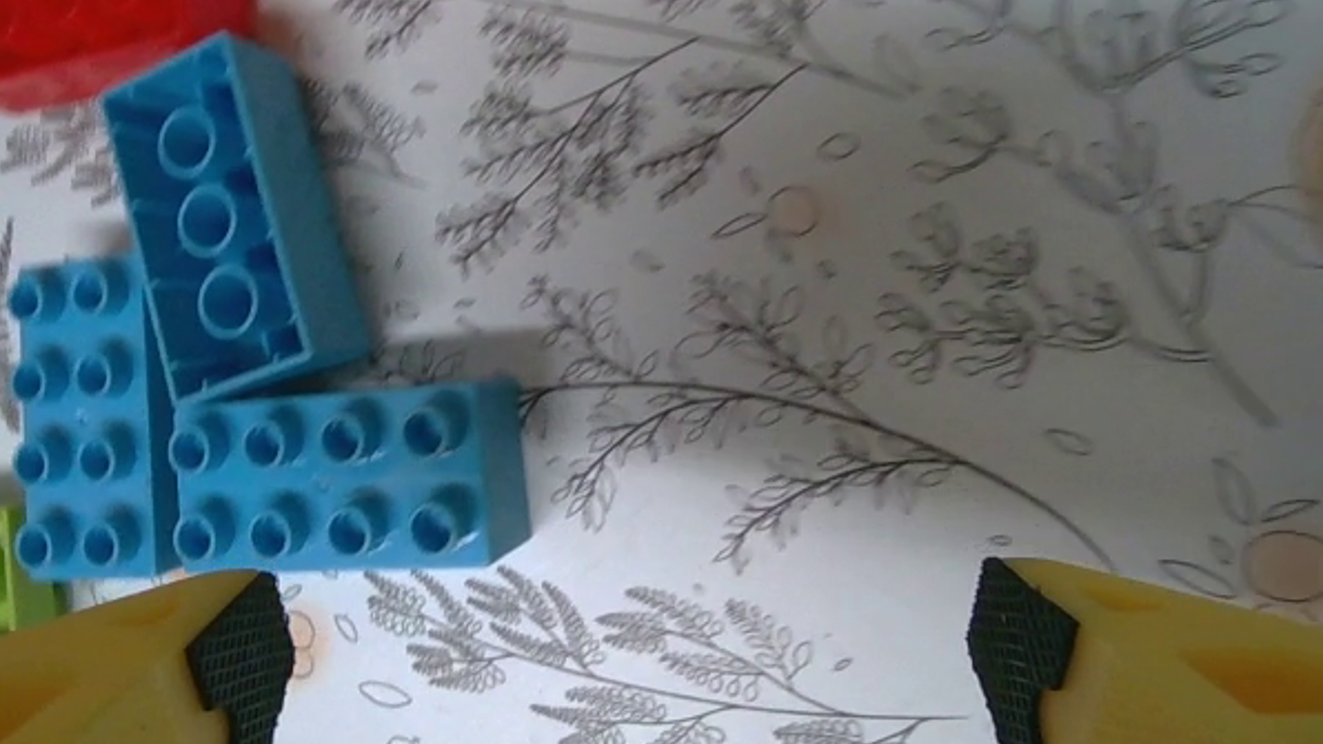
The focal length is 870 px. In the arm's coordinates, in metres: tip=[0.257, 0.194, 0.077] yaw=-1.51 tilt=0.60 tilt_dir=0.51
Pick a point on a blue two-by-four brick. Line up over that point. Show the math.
Blue two-by-four brick: pixel (87, 380)
Going straight down, the gripper lands at: (729, 505)
Offset right in the picture ≈ -0.121 m
Offset up in the picture ≈ 0.024 m
Picture right, in the arm's axes = (cos(yaw), sin(yaw)) = (cos(-1.51), sin(-1.51)) = (0.061, -0.998)
Picture up, in the arm's axes = (-sin(yaw), cos(yaw)) = (0.998, 0.061)
Move = offset right * picture right + offset up * picture up = -0.121 * (0.061, -0.998) + 0.024 * (0.998, 0.061) = (0.017, 0.122) m
New position = tip + move = (0.257, 0.194) + (0.017, 0.122) = (0.274, 0.316) m
Distance to move = sqrt(0.017^2 + 0.122^2) = 0.123 m
Lined up before the move (within 0.02 m)? 0.123 >= 0.02, so no
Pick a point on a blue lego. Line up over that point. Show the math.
Blue lego: pixel (254, 303)
Going straight down, the gripper lands at: (729, 505)
Offset right in the picture ≈ -0.081 m
Offset up in the picture ≈ 0.038 m
Picture right, in the arm's axes = (cos(yaw), sin(yaw)) = (cos(-1.51), sin(-1.51)) = (0.061, -0.998)
Picture up, in the arm's axes = (-sin(yaw), cos(yaw)) = (0.998, 0.061)
Move = offset right * picture right + offset up * picture up = -0.081 * (0.061, -0.998) + 0.038 * (0.998, 0.061) = (0.033, 0.083) m
New position = tip + move = (0.257, 0.194) + (0.033, 0.083) = (0.290, 0.277) m
Distance to move = sqrt(0.033^2 + 0.083^2) = 0.089 m
Lined up before the move (within 0.02 m)? 0.089 >= 0.02, so no
